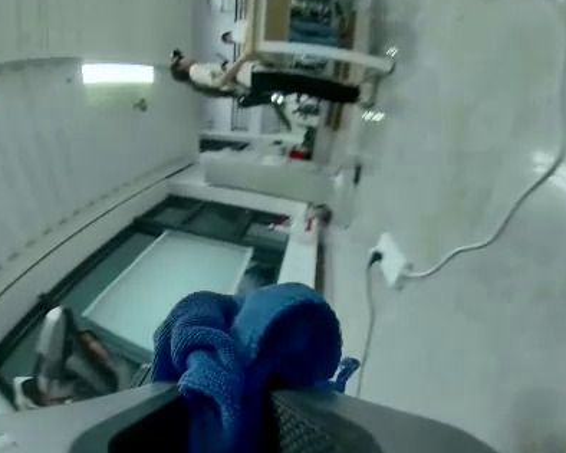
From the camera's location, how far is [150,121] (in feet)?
9.70

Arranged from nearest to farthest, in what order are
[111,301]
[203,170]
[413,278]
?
1. [413,278]
2. [111,301]
3. [203,170]

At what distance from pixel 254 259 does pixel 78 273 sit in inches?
82.09

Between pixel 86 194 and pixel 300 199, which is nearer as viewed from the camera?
pixel 86 194

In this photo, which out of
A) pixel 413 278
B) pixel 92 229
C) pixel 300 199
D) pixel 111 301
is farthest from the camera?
pixel 300 199

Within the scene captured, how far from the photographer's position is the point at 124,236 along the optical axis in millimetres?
2426

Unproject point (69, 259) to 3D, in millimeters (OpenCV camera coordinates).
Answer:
(-2284, 247, 1641)

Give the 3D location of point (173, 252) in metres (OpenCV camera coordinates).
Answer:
(-1.278, 0.271, 2.320)

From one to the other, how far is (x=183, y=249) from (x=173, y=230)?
0.40 metres

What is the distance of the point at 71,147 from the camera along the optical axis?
5.576 feet

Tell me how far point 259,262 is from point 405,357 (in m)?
2.14

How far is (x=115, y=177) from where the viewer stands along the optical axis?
2.47 metres

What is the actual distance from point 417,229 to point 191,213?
2.91 metres

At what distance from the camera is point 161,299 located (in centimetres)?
172.7

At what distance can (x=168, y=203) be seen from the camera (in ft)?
11.03

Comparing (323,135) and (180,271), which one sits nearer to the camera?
(180,271)

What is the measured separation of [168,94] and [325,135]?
2.69m

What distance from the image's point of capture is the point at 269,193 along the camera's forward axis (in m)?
3.18

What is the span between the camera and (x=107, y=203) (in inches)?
89.77

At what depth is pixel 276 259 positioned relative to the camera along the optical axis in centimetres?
252.9

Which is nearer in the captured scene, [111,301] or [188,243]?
[111,301]

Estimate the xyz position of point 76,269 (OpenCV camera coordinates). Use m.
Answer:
(-2.285, 0.380, 1.722)

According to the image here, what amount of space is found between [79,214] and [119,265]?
82.9 cm
